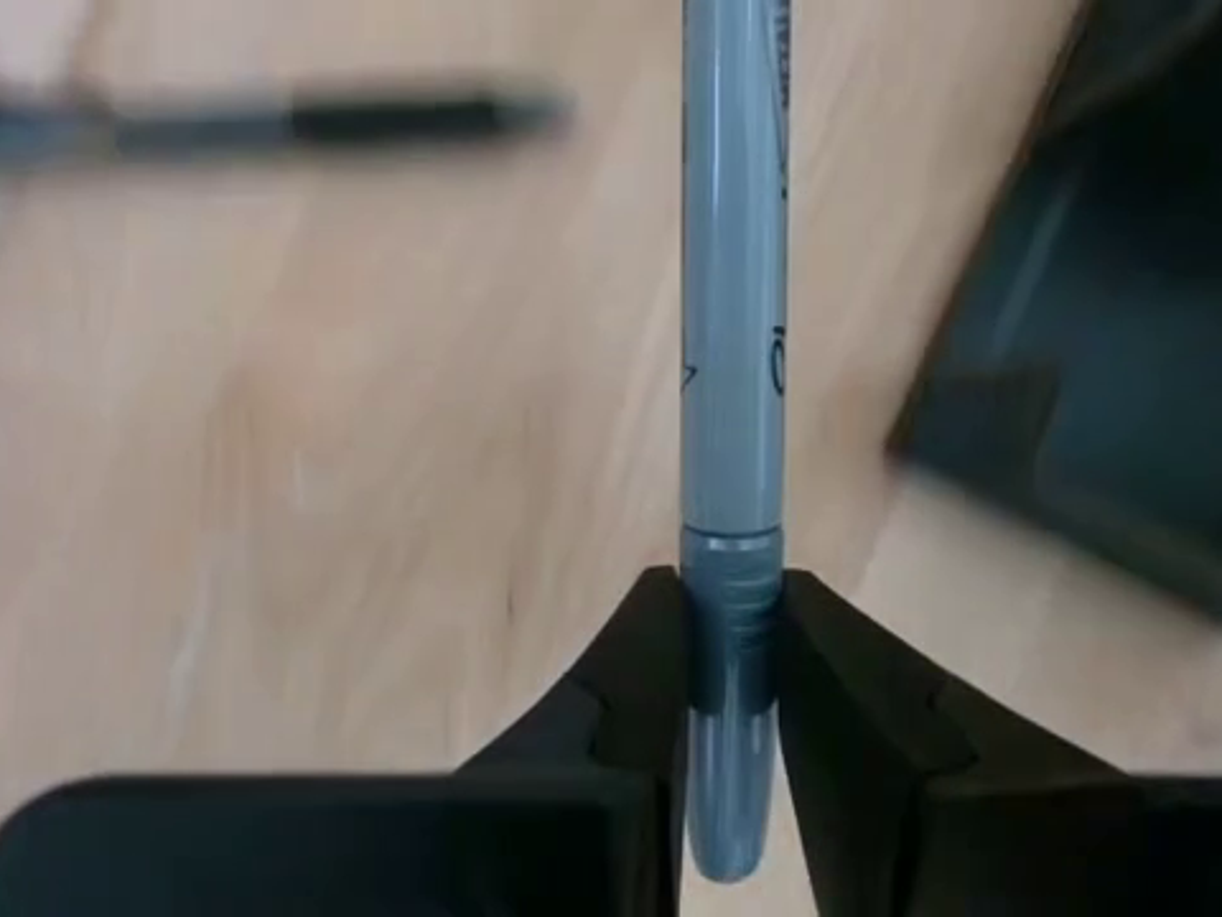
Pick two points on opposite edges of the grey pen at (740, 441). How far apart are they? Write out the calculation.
Actual size ≈ 1.1 cm
Opposite edges: (683, 441), (782, 442)
Size in the image = √((782 − 683)² + (442 − 441)²) = 99 px
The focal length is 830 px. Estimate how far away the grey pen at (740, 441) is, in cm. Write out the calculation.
Depth = focal length × actual size / size in the image = 830 × 1.1 / 99 = 9.2 cm
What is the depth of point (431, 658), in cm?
17.0
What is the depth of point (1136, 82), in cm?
19.4
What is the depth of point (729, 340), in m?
0.091
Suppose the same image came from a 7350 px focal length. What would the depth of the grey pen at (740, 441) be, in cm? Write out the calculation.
Depth = focal length × actual size / size in the image = 7350 × 1.1 / 99 = 81.7 cm
